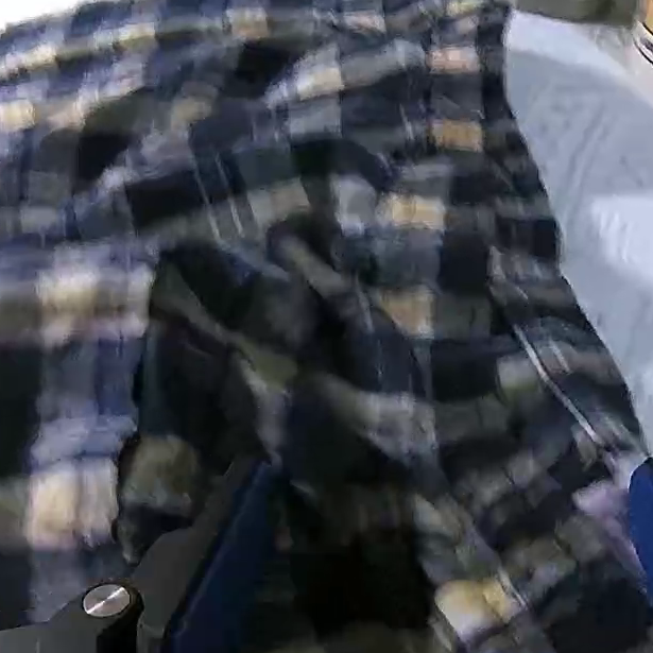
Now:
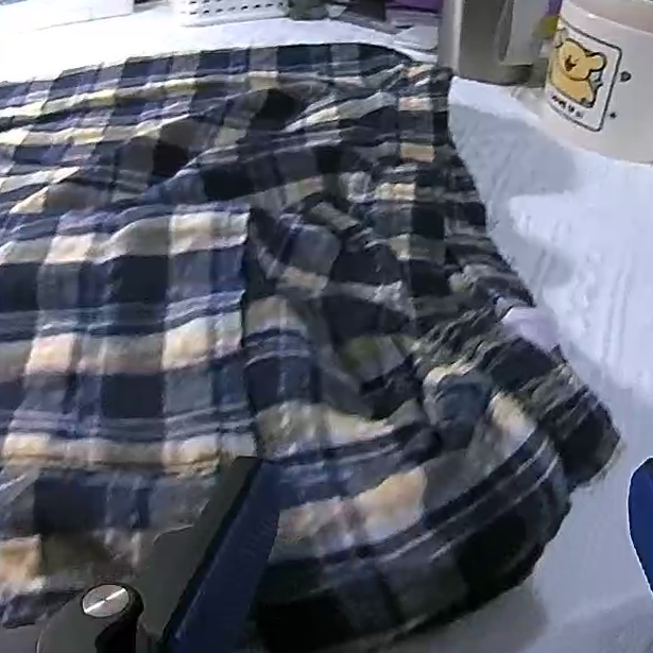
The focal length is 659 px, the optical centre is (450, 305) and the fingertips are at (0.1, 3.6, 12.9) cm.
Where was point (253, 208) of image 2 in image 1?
[180, 249]
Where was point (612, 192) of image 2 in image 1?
out of view
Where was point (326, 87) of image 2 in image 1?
[329, 33]
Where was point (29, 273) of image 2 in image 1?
out of view
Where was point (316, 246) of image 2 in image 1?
[284, 305]
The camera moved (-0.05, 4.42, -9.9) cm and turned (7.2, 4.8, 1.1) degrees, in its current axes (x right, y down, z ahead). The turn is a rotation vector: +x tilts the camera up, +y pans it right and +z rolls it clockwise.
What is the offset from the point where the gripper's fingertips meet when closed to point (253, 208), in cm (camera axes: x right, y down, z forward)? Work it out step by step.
In image 1: (180, 249)
Lens distortion: large, but it mostly cancels out here
Without the rotation = (180, 249) rotated by (-7.2, -4.8, -1.1) degrees = (113, 337)
Shift in x = 113 − 253 = -140 px
Pixels from centre = 113 − 450 = -337 px
Depth = (focal length × move right − pixels from centre × move ahead) ÷ shift = (659 × (-0.05) − (-337) × (-9.9)) ÷ (-140) = (-32.95 − 3336.3) ÷ (-140) = -3369.25 ÷ (-140) = 24.1 cm
Right of the camera ≈ -7.5 cm
Down from the camera ≈ -3.7 cm
Offset = (right, down, depth) − fingertips = (-7.5, -3.7, 24.1) − (0.1, 3.6, 12.9) = (-7.6, -7.3, 11.2) cm
Between the fingers? no
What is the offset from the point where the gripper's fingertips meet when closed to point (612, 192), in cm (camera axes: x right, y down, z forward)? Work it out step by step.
In image 1: out of view, so can't triangulate
Estimated depth ≈ 34.2 cm
Right of the camera ≈ 8.6 cm
Down from the camera ≈ -6.0 cm
Offset = (right, down, depth) − fingertips = (8.6, -6.0, 34.2) − (0.1, 3.6, 12.9) = (8.5, -9.6, 21.3) cm
Between the fingers? no
